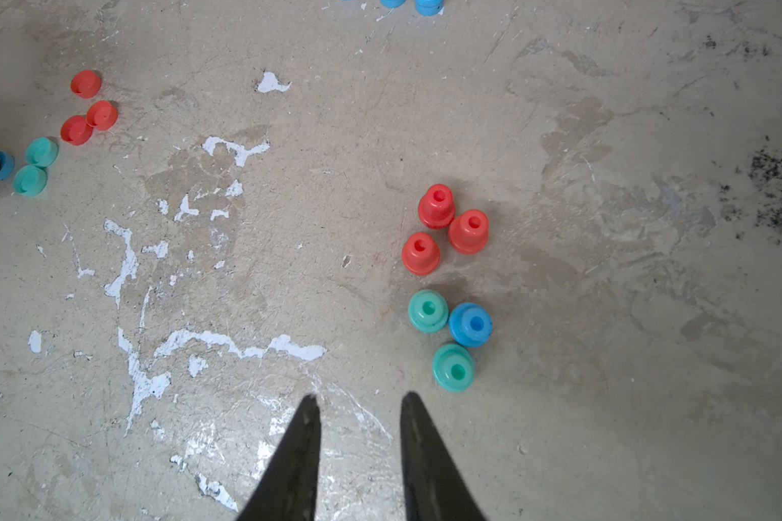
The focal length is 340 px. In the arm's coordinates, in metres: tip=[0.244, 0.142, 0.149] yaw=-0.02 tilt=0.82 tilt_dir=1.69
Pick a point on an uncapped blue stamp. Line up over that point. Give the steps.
Uncapped blue stamp: pixel (471, 325)
Going straight down, the gripper lands at: (389, 377)
Error right in the picture ≈ 0.050 m
Error up in the picture ≈ 0.029 m
Picture right, in the arm's axes = (cos(yaw), sin(yaw)) = (cos(-0.02), sin(-0.02)) = (1.000, -0.020)
Picture up, in the arm's axes = (-sin(yaw), cos(yaw)) = (0.020, 1.000)
Move = error right × picture right + error up × picture up = 0.050 × (1.000, -0.020) + 0.029 × (0.020, 1.000) = (0.051, 0.028) m
New position = tip + move = (0.244, 0.142) + (0.051, 0.028) = (0.295, 0.170) m
Length of the move = √(0.051² + 0.028²) = 0.058 m
Lined up already (within 0.02 m)? 0.058 ≥ 0.02, so no
